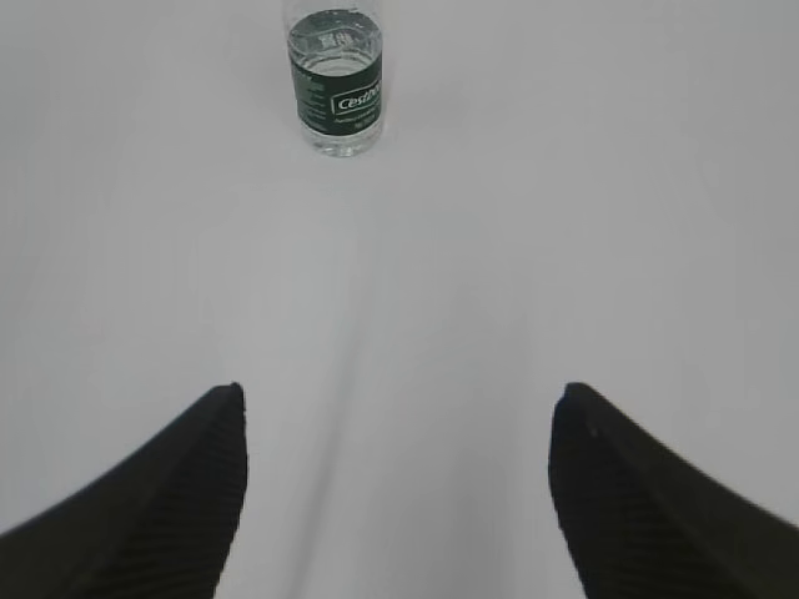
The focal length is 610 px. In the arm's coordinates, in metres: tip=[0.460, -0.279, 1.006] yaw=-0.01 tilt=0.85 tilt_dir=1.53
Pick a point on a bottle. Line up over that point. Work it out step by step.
Bottle: at (333, 36)
Spot straight below the gripper: (371, 500)
Offset right in the picture ≈ -0.026 m
Offset up in the picture ≈ 0.255 m
Picture right, in the arm's axes = (cos(yaw), sin(yaw)) = (cos(-0.01), sin(-0.01)) = (1.000, -0.010)
Picture up, in the arm's axes = (-sin(yaw), cos(yaw)) = (0.010, 1.000)
Move = offset right × picture right + offset up × picture up = -0.026 × (1.000, -0.010) + 0.255 × (0.010, 1.000) = (-0.023, 0.255) m
New position = tip + move = (0.460, -0.279) + (-0.023, 0.255) = (0.437, -0.024) m
Length of the move = √((-0.023)² + 0.255²) = 0.256 m
Lined up already (within 0.02 m)? 0.256 ≥ 0.02, so no
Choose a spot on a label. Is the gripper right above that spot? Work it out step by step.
Label: at (337, 106)
Spot straight below the gripper: (371, 500)
Offset right in the picture ≈ -0.024 m
Offset up in the picture ≈ 0.241 m
Picture right, in the arm's axes = (cos(yaw), sin(yaw)) = (cos(-0.01), sin(-0.01)) = (1.000, -0.010)
Picture up, in the arm's axes = (-sin(yaw), cos(yaw)) = (0.010, 1.000)
Move = offset right × picture right + offset up × picture up = -0.024 × (1.000, -0.010) + 0.241 × (0.010, 1.000) = (-0.022, 0.241) m
New position = tip + move = (0.460, -0.279) + (-0.022, 0.241) = (0.438, -0.038) m
Length of the move = √((-0.022)² + 0.241²) = 0.242 m
Lined up (within 0.02 m)? 0.242 ≥ 0.02, so no
